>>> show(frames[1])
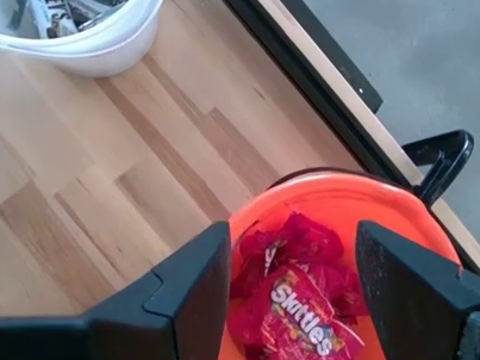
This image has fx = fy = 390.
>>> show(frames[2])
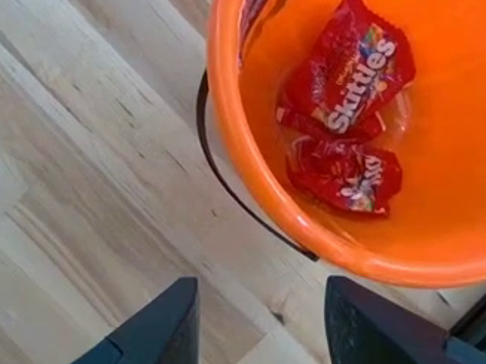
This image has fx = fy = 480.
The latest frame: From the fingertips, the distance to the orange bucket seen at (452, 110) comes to 213 mm.
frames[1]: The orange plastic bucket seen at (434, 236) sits 162 mm from the gripper's fingertips.
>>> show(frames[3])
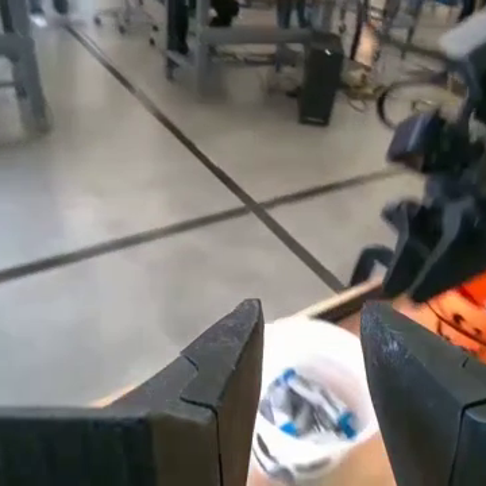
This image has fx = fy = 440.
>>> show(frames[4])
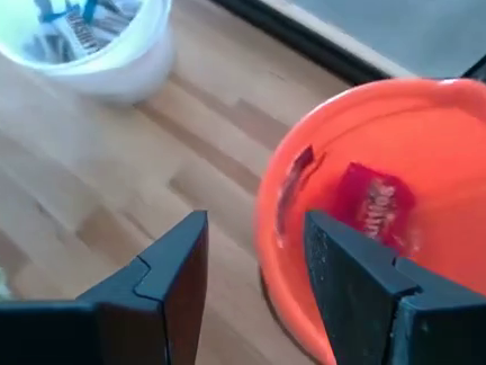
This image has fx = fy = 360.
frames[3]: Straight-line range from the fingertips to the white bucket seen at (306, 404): 409 mm.
